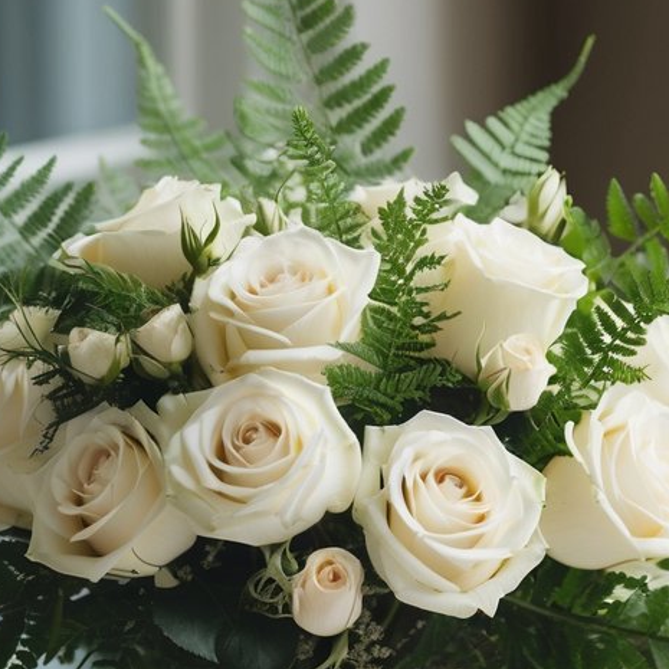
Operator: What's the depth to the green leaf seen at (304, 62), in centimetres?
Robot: About 97.3 cm
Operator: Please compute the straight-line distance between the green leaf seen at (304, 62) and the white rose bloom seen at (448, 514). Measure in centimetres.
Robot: About 20.3 cm
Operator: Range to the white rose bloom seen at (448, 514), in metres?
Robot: About 0.859 m
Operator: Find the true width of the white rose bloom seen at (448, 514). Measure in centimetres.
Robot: About 6.4 cm
